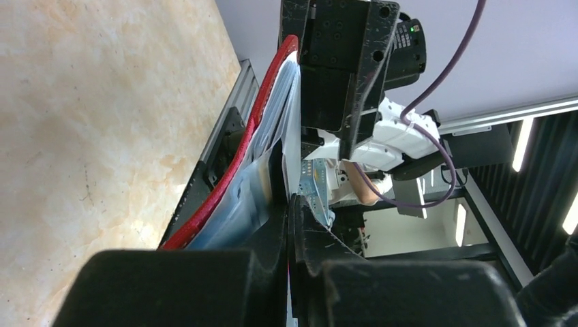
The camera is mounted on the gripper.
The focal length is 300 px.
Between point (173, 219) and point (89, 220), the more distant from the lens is point (173, 219).
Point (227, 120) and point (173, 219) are 22.9 cm apart.
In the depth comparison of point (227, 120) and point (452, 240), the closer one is point (227, 120).
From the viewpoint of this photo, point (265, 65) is 71.8 cm away.
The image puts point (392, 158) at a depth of 51.9 cm.
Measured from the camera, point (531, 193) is 332.2 cm away.
